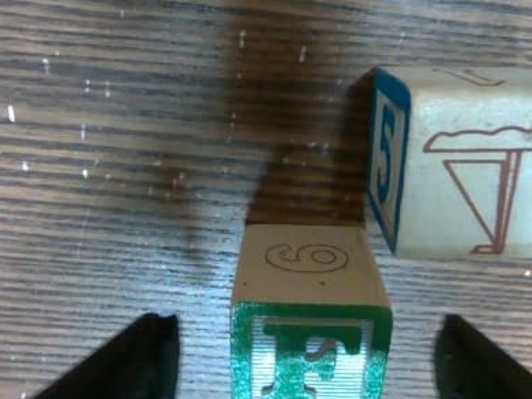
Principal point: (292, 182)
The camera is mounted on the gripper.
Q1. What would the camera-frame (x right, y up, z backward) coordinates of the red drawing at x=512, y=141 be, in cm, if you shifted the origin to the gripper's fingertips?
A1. (3.6, 4.0, 2.6)

